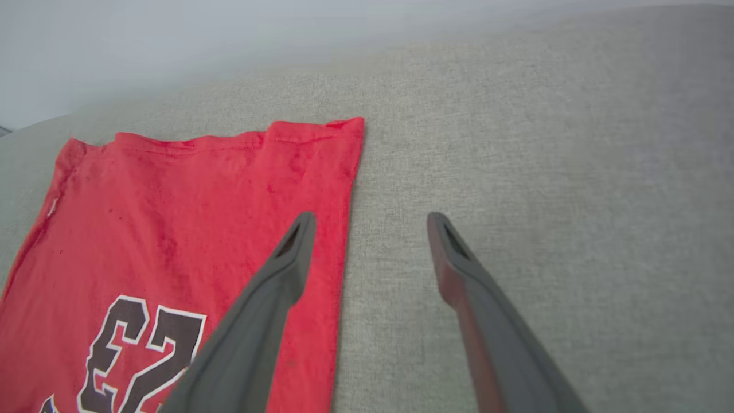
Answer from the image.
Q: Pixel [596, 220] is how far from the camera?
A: 0.157 m
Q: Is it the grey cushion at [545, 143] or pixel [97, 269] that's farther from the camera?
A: pixel [97, 269]
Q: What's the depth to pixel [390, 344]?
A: 0.153 m
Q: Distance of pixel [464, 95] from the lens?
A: 0.210 m
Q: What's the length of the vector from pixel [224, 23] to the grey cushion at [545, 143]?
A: 0.454 m
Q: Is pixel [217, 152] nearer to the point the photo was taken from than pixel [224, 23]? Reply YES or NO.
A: YES
